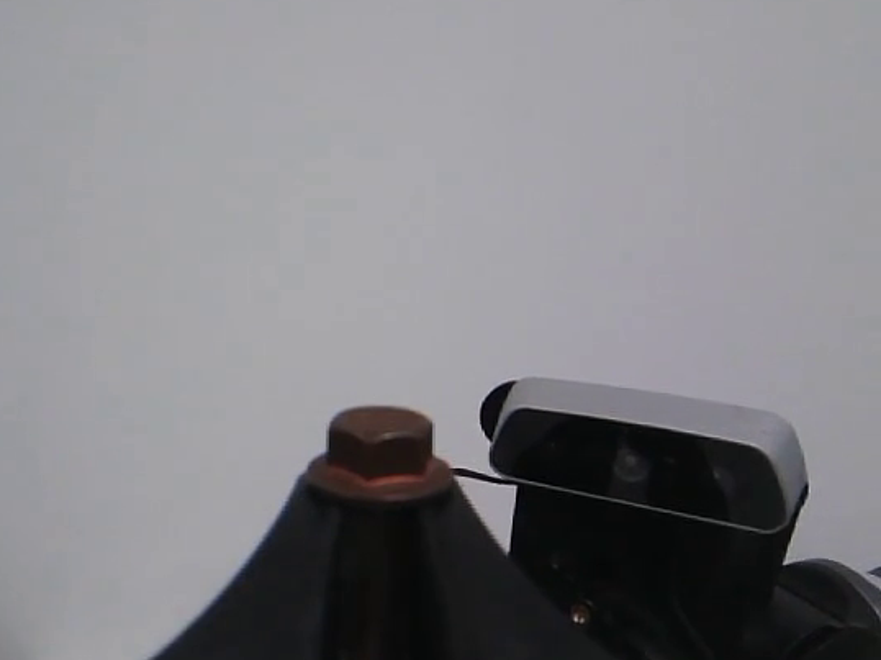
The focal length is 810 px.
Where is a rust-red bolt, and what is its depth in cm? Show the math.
Location: (379, 441)
Endpoints: (326, 442), (433, 442)
Apparent size = 433 - 326 = 107 px
True size ≈ 1.4 cm
Depth = focal length × true size / apparent size = 810 × 1.4 / 107 = 10.6 cm
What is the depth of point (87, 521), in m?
0.707
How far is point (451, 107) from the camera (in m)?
0.566
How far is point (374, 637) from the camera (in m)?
0.105
